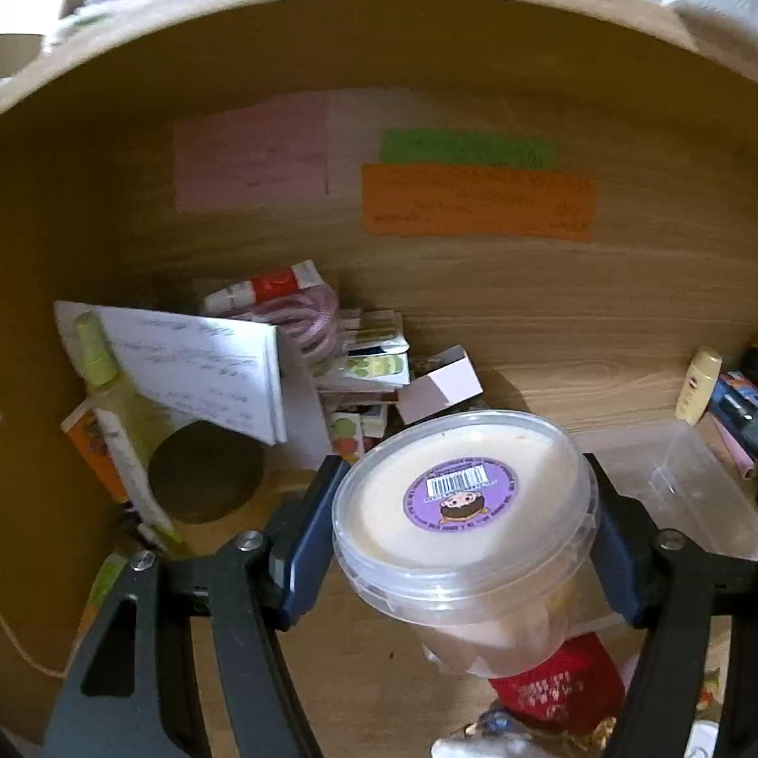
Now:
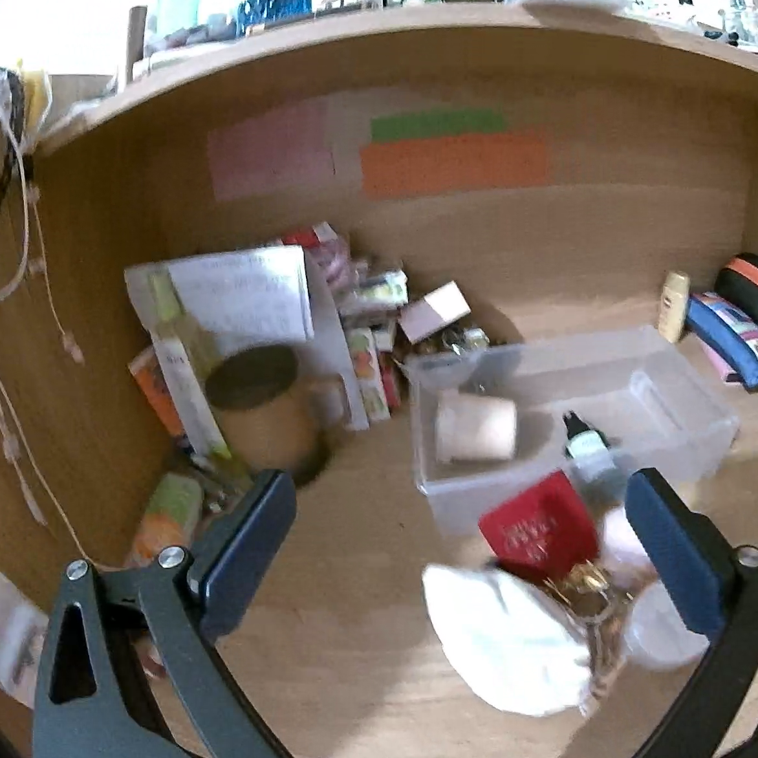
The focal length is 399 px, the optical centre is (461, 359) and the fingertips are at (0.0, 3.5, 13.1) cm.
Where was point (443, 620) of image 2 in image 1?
out of view
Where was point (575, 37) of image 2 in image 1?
[712, 76]
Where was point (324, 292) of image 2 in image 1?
[301, 369]
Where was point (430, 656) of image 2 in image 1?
out of view
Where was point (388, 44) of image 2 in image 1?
[452, 21]
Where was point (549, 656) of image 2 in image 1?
out of view
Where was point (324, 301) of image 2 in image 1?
[300, 381]
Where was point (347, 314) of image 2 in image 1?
[330, 393]
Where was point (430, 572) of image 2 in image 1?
[440, 749]
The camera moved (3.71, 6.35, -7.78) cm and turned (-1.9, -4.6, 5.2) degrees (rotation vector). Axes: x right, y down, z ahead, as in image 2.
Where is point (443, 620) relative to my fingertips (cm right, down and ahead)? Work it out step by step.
Match in image 1: out of view, so can't triangulate
Depth by eye ~ 19.1 cm
Right of the camera ~ -1.0 cm
Down from the camera ~ 14.8 cm
From the fingertips = (right, down, depth) - fingertips = (-1.0, 14.8, 19.1) - (0.0, 3.5, 13.1) = (-1.0, 11.3, 6.0) cm
Between the fingers? no
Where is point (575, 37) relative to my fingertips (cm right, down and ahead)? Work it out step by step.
Match in image 1: (712, 76)
Lens distortion: too large to triangulate
Depth by eye ~ 19.3 cm
Right of the camera ~ 7.6 cm
Down from the camera ~ -21.5 cm
From the fingertips = (right, down, depth) - fingertips = (7.6, -21.5, 19.3) - (0.0, 3.5, 13.1) = (7.6, -25.0, 6.2) cm
Between the fingers? no
